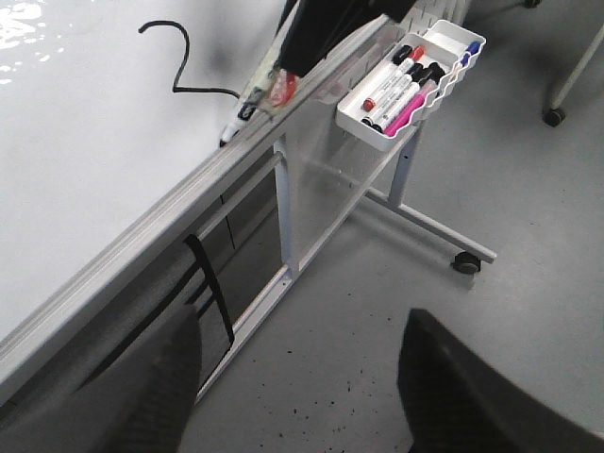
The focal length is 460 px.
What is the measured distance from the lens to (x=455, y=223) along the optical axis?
1.269m

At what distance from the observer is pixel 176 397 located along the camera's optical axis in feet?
0.309

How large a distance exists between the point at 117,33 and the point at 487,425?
0.302 meters

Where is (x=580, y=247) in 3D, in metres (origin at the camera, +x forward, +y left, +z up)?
(1.233, -0.730, -0.105)

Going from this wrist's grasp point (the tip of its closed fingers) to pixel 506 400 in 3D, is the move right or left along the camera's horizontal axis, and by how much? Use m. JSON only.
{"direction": "right", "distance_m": 0.033}

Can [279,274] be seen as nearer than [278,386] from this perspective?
Yes

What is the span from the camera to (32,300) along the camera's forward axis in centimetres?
27.9

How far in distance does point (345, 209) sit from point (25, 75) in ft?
2.021

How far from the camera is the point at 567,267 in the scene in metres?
1.202

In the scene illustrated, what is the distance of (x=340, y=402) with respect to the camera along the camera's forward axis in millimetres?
1004

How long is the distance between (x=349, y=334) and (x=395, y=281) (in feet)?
0.610

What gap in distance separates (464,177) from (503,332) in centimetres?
45.6

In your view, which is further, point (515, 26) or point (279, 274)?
point (515, 26)

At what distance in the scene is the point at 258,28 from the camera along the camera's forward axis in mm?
367

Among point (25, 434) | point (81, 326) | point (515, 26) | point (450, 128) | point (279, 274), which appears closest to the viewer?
point (25, 434)

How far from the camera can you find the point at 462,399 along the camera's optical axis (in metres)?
0.079

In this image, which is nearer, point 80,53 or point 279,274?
point 80,53

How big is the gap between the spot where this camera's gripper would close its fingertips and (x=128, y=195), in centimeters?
23.1

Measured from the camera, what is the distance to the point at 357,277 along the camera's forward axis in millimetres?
1178

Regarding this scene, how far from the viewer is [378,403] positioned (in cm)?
100.5

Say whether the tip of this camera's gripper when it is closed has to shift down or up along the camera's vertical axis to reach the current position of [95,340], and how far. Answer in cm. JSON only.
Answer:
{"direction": "down", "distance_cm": 7.6}

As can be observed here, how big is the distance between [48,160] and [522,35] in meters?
1.847

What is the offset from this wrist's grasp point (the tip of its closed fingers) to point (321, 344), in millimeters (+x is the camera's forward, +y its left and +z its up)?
(958, -44, -283)

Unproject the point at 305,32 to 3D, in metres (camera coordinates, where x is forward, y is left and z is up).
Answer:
(0.288, -0.002, 0.108)

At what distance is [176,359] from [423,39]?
0.650 meters

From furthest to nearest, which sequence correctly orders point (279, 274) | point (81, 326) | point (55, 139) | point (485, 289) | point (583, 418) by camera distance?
point (485, 289) > point (583, 418) > point (279, 274) > point (81, 326) > point (55, 139)

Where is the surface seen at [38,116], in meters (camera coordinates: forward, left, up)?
(0.270, 0.152, 0.052)
